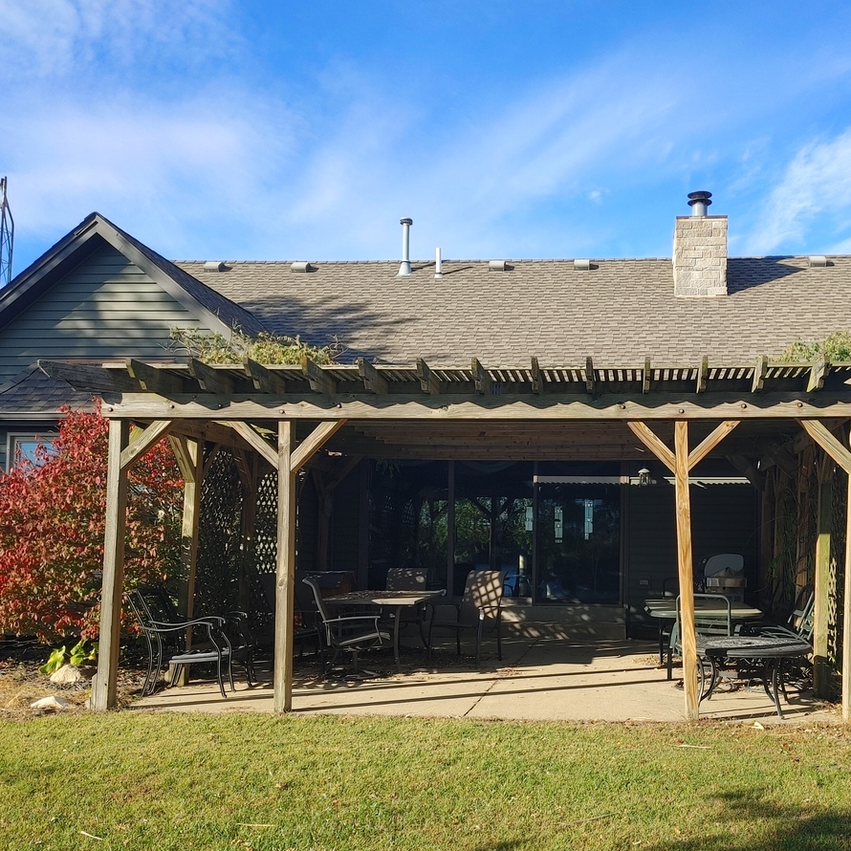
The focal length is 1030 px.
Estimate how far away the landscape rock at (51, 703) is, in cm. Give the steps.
Edges: (29, 706), (72, 704)
True size ~ 35.1 cm
Apparent size = sqrt((72 - 29)**2 + (706 - 704)**2) = 43 px
Depth = focal length * true size / apparent size = 1030 * 35.1 / 43 = 840.8 cm
